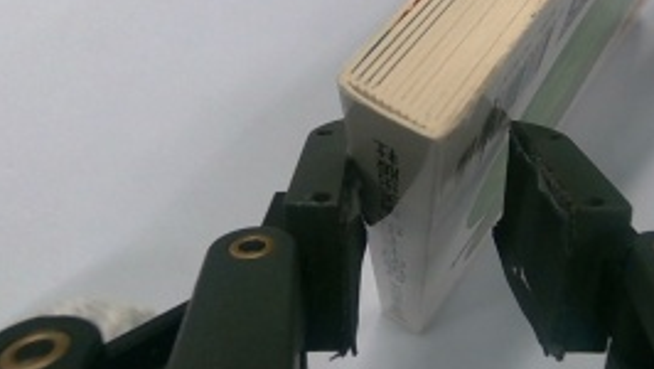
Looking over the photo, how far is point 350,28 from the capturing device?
241 mm

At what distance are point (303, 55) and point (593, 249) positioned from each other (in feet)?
0.604

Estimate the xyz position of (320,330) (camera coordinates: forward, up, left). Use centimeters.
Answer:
(8.8, -2.4, 0.1)

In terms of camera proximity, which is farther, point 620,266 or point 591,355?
point 591,355

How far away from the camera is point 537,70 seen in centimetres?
10.8

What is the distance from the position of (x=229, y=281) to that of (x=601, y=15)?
0.469 ft

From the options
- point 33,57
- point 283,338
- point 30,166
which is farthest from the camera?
point 33,57

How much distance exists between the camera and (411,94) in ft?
0.268

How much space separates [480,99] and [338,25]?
171 mm

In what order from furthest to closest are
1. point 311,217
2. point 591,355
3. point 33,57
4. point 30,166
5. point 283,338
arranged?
point 33,57, point 30,166, point 591,355, point 311,217, point 283,338

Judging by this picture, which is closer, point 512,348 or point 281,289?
point 281,289

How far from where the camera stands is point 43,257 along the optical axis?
0.696 ft

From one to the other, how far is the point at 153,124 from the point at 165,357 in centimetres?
17.2

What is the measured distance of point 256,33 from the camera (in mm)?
247

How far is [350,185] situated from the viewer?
9.5 centimetres

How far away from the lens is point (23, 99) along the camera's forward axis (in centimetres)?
24.7

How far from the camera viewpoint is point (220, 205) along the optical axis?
211 millimetres

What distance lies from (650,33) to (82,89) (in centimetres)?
25.1

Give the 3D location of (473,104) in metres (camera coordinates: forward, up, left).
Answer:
(0.081, 0.013, -0.023)

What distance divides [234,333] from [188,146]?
0.171 meters

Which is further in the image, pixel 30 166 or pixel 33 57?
pixel 33 57

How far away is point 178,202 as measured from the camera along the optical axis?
21.4cm

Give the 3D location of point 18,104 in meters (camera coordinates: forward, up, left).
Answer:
(0.246, 0.034, 0.130)
